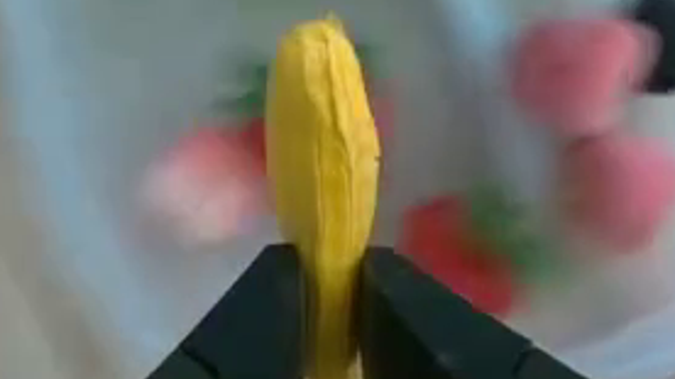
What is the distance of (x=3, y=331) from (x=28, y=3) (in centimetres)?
8.9

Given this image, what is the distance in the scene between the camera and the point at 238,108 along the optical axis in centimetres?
20.1

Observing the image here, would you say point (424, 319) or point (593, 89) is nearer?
point (424, 319)

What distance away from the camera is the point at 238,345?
7.5 centimetres

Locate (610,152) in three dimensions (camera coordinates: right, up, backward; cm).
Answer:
(6.4, 0.9, -19.2)

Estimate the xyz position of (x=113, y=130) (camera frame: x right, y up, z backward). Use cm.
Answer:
(-6.1, 1.6, -21.0)

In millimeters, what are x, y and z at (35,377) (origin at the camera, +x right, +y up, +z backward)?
(-79, -49, -204)

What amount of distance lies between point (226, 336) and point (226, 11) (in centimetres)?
15.1

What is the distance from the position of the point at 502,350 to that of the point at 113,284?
151 millimetres

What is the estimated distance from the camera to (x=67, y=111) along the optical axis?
0.688ft

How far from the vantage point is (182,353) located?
73 millimetres

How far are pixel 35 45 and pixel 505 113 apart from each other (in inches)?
5.06

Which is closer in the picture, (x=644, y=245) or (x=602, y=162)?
(x=602, y=162)

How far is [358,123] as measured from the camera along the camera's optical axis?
106 mm

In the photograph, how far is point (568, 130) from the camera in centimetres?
19.8

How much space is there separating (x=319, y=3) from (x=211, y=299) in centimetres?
8.4

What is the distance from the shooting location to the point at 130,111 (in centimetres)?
21.0

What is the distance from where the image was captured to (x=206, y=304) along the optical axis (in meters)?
0.208

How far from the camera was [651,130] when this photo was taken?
21.6 cm

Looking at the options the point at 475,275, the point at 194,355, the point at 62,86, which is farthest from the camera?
the point at 62,86

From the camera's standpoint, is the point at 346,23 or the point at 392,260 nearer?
the point at 392,260

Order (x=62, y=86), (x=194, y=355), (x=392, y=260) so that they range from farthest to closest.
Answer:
(x=62, y=86) → (x=392, y=260) → (x=194, y=355)

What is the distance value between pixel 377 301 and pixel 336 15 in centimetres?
13.5
